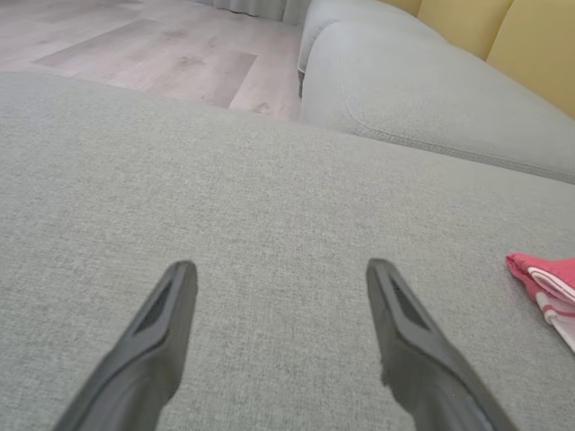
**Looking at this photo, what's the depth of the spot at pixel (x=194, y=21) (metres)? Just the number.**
2.780

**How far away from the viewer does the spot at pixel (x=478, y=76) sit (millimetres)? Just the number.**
1025

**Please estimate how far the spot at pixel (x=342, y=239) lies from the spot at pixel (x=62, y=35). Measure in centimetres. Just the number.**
207.7

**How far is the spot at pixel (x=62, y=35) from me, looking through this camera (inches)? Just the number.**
74.8

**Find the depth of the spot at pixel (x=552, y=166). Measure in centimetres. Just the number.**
66.8

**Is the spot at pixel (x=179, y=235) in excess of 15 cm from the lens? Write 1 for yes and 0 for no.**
1

